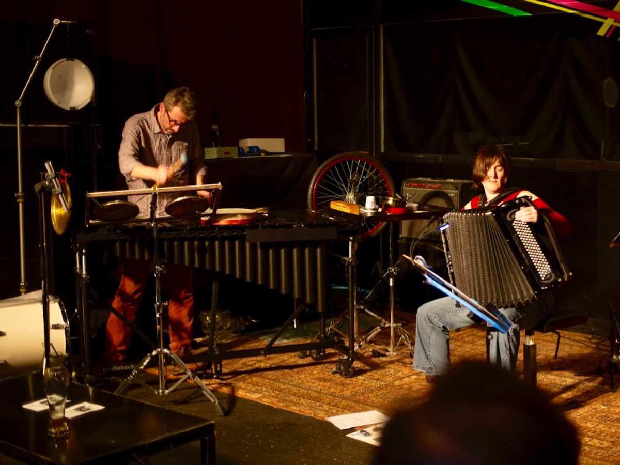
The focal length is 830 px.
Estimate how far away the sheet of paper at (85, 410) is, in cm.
310.2
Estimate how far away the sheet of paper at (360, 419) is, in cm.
423.0
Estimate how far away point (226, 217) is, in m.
4.637
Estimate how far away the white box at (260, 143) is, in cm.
653.5
